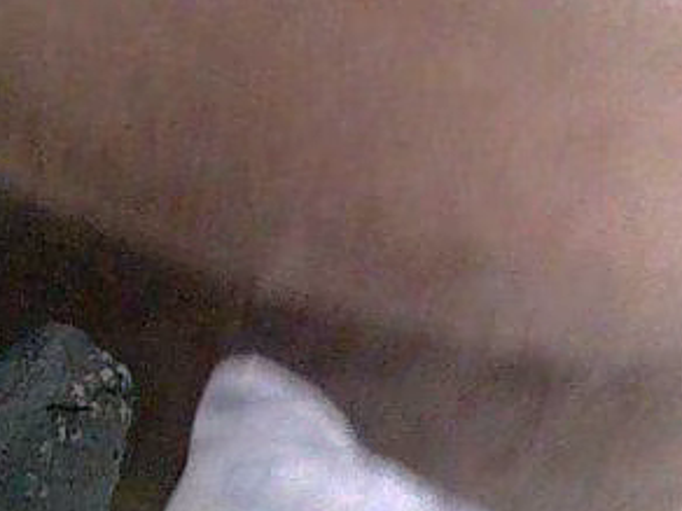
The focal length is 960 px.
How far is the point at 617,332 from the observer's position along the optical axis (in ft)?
1.231

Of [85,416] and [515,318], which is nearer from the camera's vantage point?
[85,416]

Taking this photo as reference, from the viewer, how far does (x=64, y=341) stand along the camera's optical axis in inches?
3.73

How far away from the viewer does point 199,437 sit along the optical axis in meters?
0.339

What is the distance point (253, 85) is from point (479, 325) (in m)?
0.120

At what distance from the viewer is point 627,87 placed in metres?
0.446

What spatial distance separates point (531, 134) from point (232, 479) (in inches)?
7.14

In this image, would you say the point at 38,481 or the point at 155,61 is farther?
the point at 155,61

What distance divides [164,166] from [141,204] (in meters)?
0.015

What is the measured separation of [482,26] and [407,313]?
0.519 feet

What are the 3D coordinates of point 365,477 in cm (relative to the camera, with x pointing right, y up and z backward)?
(0.9, -8.3, -34.4)

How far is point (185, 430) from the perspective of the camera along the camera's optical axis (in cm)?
36.1

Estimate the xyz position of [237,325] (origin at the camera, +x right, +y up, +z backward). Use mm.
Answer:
(-36, -26, -333)

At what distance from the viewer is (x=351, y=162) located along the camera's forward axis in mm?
339

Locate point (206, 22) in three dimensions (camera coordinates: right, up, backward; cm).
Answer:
(-5.0, 8.6, -36.0)

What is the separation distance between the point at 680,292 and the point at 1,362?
348mm

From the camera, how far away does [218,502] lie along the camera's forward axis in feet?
1.053

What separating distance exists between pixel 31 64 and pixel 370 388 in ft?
0.546

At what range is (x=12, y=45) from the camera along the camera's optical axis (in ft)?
1.084

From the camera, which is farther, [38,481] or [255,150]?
[255,150]

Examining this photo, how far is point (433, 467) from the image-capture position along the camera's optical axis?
392 mm
